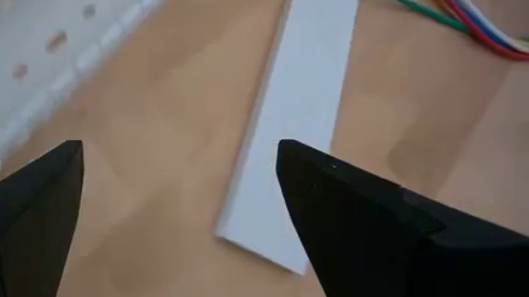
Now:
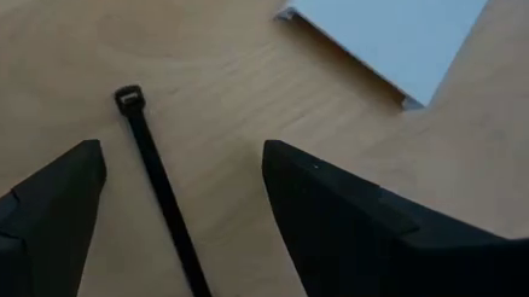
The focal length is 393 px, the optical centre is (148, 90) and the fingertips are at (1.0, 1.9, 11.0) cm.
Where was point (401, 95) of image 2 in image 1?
[288, 266]
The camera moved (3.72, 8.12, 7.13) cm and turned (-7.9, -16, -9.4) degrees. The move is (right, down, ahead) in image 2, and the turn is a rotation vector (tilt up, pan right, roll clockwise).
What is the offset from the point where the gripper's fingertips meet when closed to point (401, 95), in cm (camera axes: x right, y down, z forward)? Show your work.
Match in image 1: (288, 266)
Lens distortion: small
With the camera's turn undone = (288, 266) rotated by (7.9, 16, 9.4) degrees = (384, 255)
Disparity in y = 255 - 95 = 160 px
Pixels from centre = 255 - 90 = 165 px
Depth = (focal length * move down - pixels from centre * move ahead) / disparity = (393 * 8.12 - 165 * 7.13) / 160 = (3191.16 - 1176.45) / 160 = 2014.71 / 160 = 12.6 cm
Right of the camera = (x - centre x) * depth / focal length = (401 - 148) * 12.6 / 393 = 8.1 cm
Down from the camera = (y - centre y) * depth / focal length = (95 - 90) * 12.6 / 393 = 0.2 cm
Offset = (right, down, depth) - fingertips = (8.1, 0.2, 12.6) - (1.0, 1.9, 11.0) = (7.1, -1.7, 1.6) cm
Is that point where the fingertips would close? no
